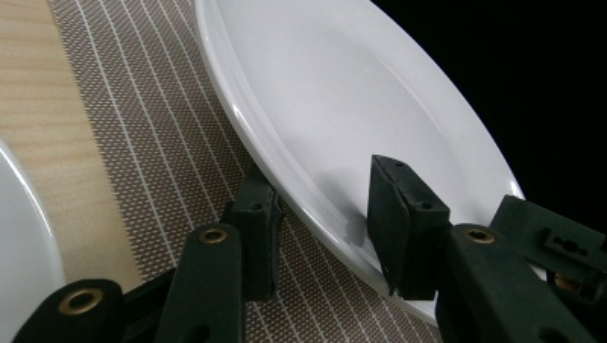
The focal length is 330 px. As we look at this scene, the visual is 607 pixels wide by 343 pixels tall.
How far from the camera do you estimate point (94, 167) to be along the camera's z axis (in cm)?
12.7

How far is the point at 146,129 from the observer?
0.498 ft

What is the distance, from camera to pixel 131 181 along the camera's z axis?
5.28 inches

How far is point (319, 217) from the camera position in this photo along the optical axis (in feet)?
0.294

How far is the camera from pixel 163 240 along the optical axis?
12.9 cm

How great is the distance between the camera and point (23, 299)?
7.9 cm

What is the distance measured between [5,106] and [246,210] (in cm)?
11.3

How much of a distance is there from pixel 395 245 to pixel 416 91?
0.164 meters

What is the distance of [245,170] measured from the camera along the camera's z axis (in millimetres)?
177

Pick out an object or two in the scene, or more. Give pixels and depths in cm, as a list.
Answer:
- plate (334,100): 16.5 cm
- woven placemat (150,123): 15.6 cm

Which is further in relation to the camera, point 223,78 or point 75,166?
point 75,166

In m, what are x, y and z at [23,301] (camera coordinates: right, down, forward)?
(-0.069, 0.032, 0.079)

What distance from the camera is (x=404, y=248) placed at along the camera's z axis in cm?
7.5

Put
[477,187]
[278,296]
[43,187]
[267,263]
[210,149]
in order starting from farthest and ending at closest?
[477,187], [210,149], [278,296], [43,187], [267,263]

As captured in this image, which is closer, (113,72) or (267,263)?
(267,263)

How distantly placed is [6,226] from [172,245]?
2.15 inches

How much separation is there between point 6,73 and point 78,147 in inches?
1.57

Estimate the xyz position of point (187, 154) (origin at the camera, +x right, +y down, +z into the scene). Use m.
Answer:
(-0.056, -0.008, 0.159)
